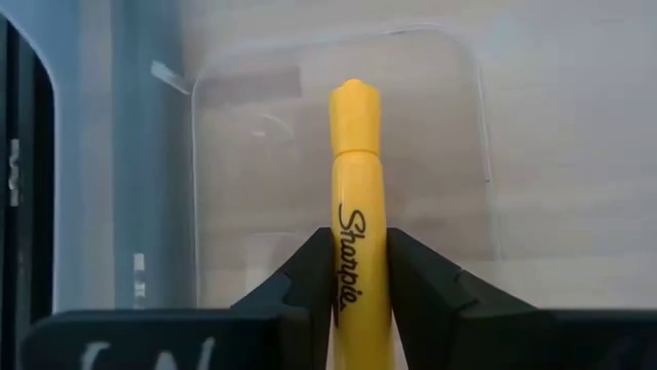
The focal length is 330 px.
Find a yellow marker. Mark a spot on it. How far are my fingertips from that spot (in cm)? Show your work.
Where the fingertips would meet: pixel (362, 246), depth ~ 11.0 cm
Yellow marker: pixel (363, 344), depth ~ 8.7 cm
Forward = object depth - fingertip depth = 8.7 - 11.0 = -2.3 cm
Right of the fingertips ~ -0.2 cm
Down from the fingertips ~ 2.2 cm
Straight-line distance = sqrt(forward**2 + right**2 + down**2) = sqrt((-2.3)**2 + (-0.2)**2 + 2.2**2) = 3.2 cm
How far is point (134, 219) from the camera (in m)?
0.124
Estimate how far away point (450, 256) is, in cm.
12.4
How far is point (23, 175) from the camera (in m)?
0.136
